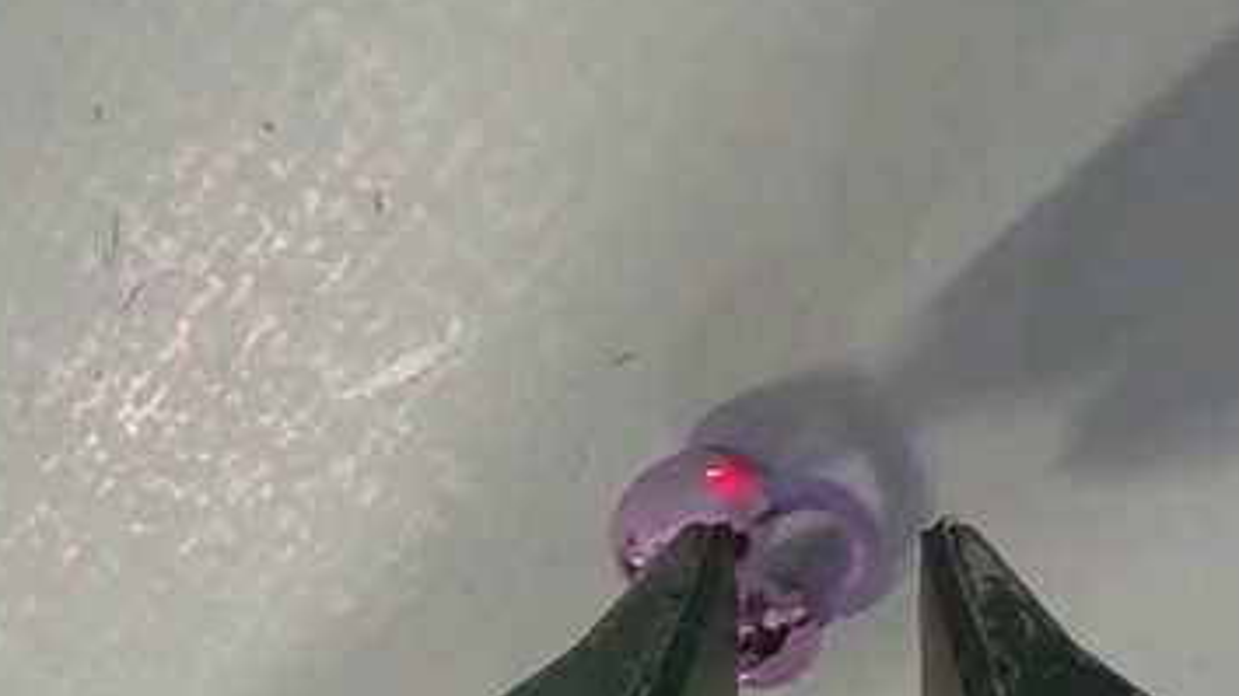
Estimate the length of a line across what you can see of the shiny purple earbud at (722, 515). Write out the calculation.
Actual span ≈ 2.6 cm
Edge pixels: (662, 460), (835, 618)
Span in pixels = √((835 − 662)² + (618 − 460)²) = 234 px
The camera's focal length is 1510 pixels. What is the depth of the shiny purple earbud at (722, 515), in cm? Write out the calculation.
Depth = focal length × actual span ÷ span in pixels = 1510 × 2.6 ÷ 234 = 16.8 cm
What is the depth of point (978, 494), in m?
0.16
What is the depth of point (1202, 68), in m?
0.13
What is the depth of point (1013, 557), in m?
0.16
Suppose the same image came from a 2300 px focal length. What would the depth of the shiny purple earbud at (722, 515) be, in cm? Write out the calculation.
Depth = focal length × actual span ÷ span in pixels = 2300 × 2.6 ÷ 234 = 25.6 cm
